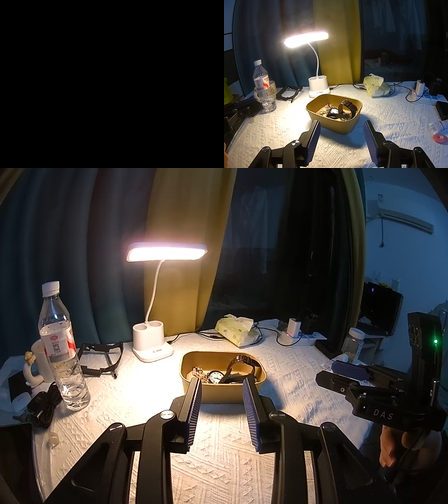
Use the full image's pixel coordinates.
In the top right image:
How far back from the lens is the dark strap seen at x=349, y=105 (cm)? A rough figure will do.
I'd estimate 29 cm.
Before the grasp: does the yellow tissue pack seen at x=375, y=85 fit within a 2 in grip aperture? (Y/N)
N
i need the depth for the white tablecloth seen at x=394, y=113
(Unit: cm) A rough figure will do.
About 34 cm from the camera.
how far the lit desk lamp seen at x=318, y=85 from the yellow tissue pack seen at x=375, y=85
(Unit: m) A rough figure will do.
Looks like 0.26 m.
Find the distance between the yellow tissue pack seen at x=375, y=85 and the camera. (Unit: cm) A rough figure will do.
I'd say 43 cm.
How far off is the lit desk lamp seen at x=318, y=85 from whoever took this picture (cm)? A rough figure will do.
50 cm or so.
